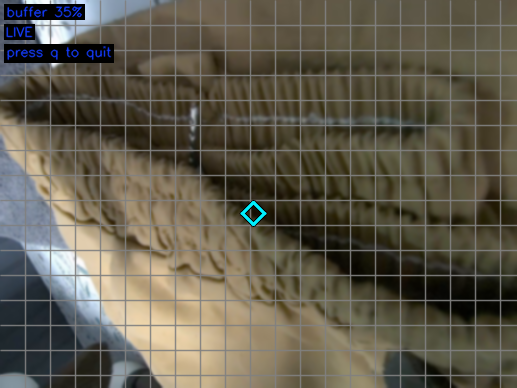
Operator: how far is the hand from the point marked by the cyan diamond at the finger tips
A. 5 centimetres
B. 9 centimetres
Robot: A. 5 centimetres
